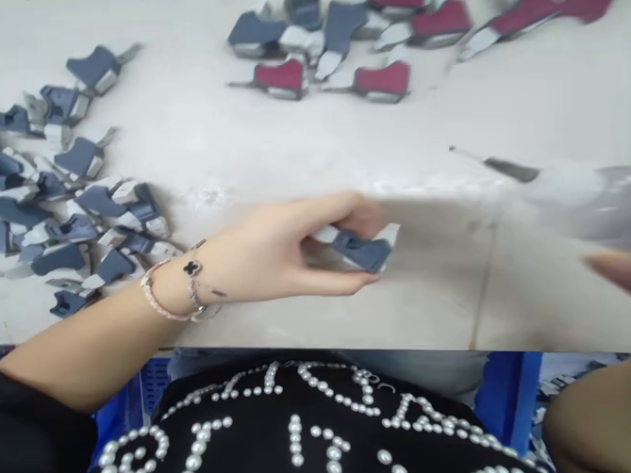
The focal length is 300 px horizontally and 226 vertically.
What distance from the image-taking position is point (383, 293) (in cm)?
25.8

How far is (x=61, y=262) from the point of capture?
7.78 inches

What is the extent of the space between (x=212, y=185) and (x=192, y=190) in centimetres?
1.7

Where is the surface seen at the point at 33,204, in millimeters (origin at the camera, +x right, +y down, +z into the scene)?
(-235, -35, 207)

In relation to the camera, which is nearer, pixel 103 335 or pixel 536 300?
pixel 103 335

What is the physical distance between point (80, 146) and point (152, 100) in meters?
0.07

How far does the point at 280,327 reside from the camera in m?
0.25

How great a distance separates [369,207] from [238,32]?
17.8cm

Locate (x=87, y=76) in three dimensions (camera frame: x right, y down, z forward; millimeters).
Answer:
(-161, -152, 179)

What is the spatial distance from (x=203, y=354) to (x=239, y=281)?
0.799 feet

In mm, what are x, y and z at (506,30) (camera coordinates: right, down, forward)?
(123, -180, 217)

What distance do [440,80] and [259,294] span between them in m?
0.24

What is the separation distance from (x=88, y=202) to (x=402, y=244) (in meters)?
0.25

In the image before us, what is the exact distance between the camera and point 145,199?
20.2 cm

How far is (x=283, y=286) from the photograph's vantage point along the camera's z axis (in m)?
0.17

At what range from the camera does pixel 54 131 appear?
0.19 m

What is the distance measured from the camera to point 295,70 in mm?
199

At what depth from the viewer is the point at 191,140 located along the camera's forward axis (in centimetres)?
21.4

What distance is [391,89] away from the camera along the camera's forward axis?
0.21m
